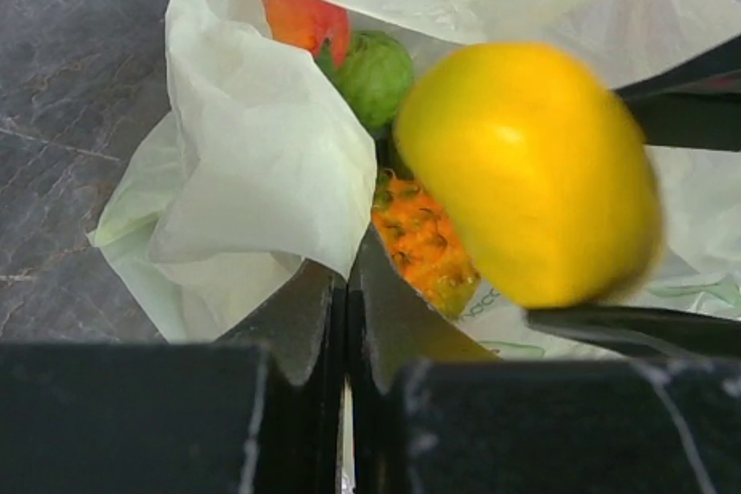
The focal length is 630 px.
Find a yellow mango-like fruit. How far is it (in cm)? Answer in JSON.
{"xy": [530, 153], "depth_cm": 15.5}
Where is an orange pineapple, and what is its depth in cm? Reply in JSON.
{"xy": [419, 236], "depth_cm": 35.5}
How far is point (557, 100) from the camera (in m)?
0.161
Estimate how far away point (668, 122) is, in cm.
19.6
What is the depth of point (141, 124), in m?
0.398
